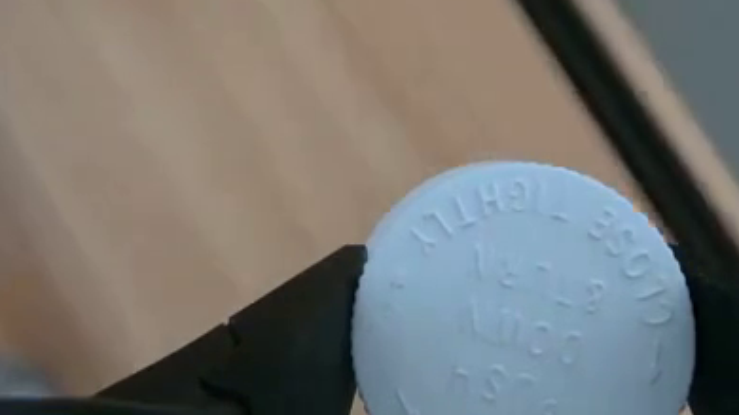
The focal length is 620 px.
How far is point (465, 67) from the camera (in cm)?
24.4
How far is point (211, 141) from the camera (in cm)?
23.8
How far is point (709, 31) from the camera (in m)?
1.118
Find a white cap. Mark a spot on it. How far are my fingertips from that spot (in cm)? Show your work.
Where the fingertips would meet: at (523, 268), depth ≈ 10.9 cm
White cap: at (523, 317), depth ≈ 8.4 cm
Forward = object depth - fingertip depth = 8.4 - 10.9 = -2.5 cm
Right of the fingertips ≈ -0.2 cm
Down from the fingertips ≈ 0.3 cm
Total distance = sqrt(forward^2 + right^2 + down^2) = sqrt((-2.5)^2 + (-0.2)^2 + 0.3^2) = 2.5 cm
